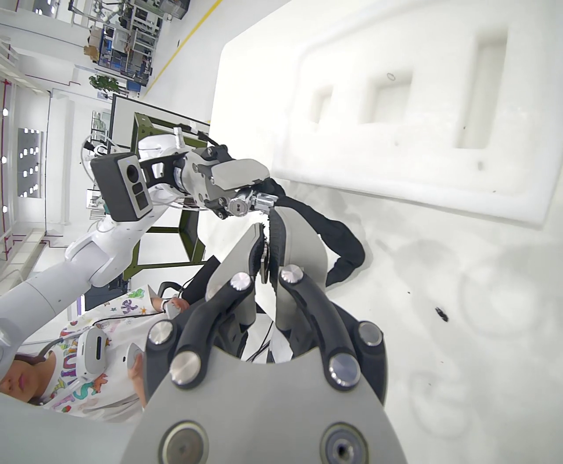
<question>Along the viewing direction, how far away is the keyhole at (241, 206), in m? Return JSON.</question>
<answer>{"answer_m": 0.229}</answer>
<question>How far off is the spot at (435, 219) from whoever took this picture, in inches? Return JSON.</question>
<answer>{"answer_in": 8.2}</answer>
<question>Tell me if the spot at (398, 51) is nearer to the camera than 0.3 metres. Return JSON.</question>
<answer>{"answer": true}</answer>
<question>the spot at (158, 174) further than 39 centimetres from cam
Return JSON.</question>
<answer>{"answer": false}</answer>
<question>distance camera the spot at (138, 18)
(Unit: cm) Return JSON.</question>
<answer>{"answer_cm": 398.4}</answer>
